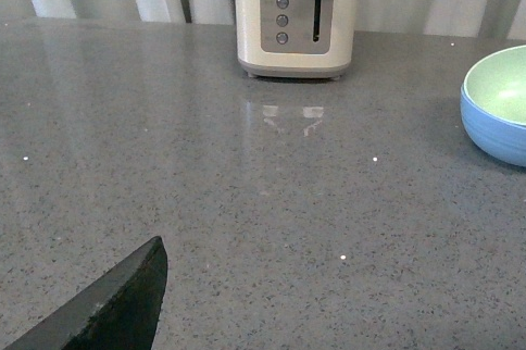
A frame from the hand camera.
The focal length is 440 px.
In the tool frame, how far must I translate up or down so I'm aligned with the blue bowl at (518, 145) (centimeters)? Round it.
10 cm down
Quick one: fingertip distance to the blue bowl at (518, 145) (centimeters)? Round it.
roughly 32 cm
